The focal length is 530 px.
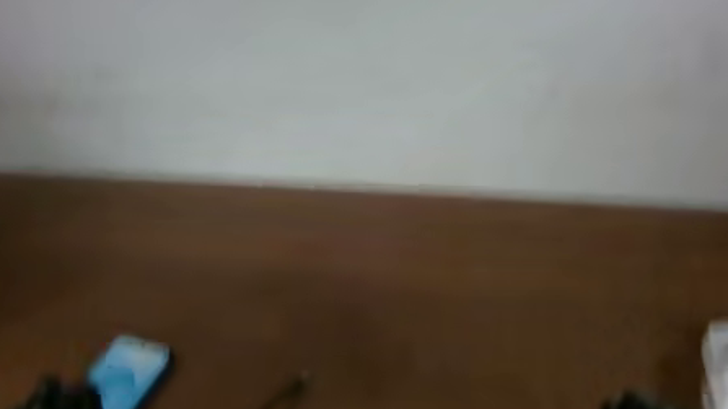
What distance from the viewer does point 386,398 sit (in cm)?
46.1

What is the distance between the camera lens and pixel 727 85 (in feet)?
1.654

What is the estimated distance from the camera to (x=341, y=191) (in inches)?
27.89

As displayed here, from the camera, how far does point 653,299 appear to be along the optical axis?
509mm

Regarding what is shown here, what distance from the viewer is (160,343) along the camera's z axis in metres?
0.543

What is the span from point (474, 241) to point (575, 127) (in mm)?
164

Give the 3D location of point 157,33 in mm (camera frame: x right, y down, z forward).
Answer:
(-245, -202, 626)

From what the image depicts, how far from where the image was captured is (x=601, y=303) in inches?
20.15

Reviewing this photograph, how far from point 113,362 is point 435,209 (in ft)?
1.298

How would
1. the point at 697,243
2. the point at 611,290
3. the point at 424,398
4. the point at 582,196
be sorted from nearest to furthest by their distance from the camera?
the point at 424,398 → the point at 611,290 → the point at 697,243 → the point at 582,196

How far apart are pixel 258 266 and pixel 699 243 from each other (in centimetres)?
48.4

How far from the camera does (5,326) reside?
0.592m

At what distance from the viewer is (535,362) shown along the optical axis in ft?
1.544

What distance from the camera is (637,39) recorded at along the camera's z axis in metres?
0.499

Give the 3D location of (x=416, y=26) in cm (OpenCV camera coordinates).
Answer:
(5.3, -18.1, 54.4)

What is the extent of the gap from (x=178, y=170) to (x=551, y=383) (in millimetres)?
567

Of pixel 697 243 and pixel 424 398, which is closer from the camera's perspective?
pixel 424 398

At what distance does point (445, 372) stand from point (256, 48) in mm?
405

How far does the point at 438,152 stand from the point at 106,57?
0.434m

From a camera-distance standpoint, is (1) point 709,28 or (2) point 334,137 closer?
(1) point 709,28

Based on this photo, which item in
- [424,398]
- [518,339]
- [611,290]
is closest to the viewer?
[424,398]

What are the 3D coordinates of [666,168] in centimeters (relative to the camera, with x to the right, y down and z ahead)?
(32.8, -3.9, 57.1)

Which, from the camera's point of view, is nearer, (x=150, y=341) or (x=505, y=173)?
(x=150, y=341)
